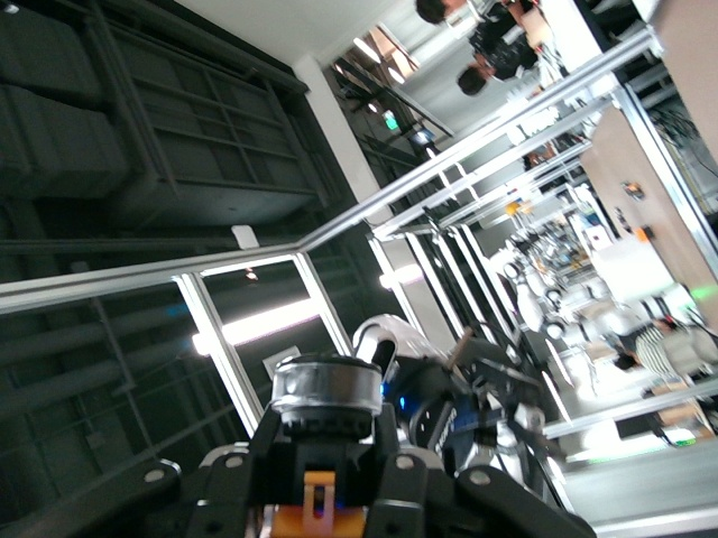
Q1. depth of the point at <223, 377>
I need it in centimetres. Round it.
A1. Approx. 103 cm

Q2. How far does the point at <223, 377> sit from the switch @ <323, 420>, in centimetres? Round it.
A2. Approx. 98 cm

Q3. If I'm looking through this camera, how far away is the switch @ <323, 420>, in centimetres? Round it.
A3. Approx. 13 cm

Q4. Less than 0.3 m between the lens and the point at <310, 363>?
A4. Yes

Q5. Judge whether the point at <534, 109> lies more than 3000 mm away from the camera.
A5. No

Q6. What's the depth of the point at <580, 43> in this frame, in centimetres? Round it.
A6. Approx. 174 cm

